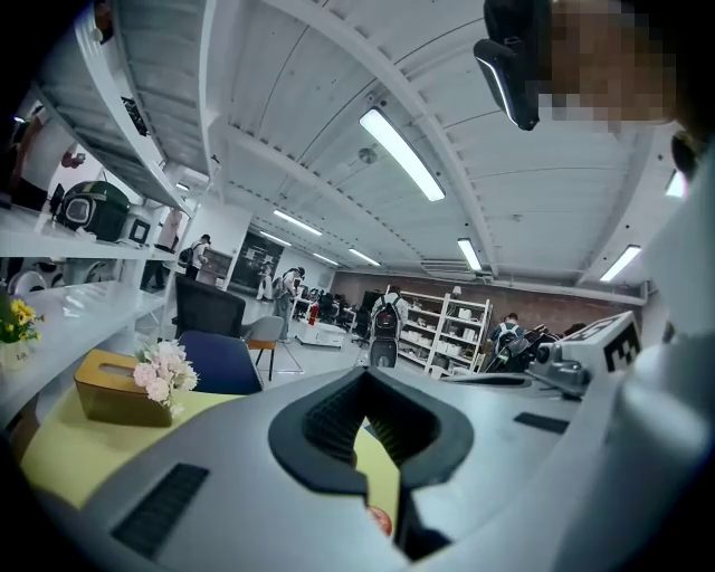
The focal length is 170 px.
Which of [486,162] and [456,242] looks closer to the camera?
[486,162]

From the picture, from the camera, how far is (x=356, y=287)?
525.4cm

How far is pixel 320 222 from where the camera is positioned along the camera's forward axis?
4.307 metres

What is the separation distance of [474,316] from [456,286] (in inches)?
34.48

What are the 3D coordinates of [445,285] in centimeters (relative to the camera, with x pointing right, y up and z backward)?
(240.6, -0.5, -459.5)

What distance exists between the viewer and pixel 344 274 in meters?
5.583

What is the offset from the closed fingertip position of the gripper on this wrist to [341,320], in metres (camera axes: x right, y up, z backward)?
(-0.613, -0.966, -4.732)

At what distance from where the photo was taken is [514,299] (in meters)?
3.205

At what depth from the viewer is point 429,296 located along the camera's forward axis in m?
4.554

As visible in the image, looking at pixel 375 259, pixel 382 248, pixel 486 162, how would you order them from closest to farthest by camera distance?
1. pixel 486 162
2. pixel 382 248
3. pixel 375 259

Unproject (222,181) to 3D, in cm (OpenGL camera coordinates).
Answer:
(-317.2, 237.2, -283.4)

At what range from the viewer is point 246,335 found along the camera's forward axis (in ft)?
3.750

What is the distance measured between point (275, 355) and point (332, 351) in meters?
1.377

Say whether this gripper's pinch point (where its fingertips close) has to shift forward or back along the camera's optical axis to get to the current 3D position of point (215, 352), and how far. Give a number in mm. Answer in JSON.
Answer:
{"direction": "forward", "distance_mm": 449}

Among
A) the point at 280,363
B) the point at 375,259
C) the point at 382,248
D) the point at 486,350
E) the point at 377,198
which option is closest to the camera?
the point at 280,363

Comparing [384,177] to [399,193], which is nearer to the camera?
[384,177]

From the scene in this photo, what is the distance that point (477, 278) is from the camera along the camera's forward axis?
3906 millimetres

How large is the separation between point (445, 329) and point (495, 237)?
253.1 centimetres

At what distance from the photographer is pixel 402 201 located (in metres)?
2.573

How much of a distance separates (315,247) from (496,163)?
4898mm

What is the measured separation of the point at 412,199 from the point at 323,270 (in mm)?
3708

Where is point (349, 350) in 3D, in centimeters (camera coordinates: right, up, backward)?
(-30.9, -156.0, -387.9)

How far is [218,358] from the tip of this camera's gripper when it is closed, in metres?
0.808

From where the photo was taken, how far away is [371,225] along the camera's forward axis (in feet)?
11.098

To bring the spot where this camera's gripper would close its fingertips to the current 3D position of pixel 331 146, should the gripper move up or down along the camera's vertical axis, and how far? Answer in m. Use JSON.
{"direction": "up", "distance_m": 1.871}

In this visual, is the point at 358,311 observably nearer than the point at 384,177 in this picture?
No

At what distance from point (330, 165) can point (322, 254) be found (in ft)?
10.615
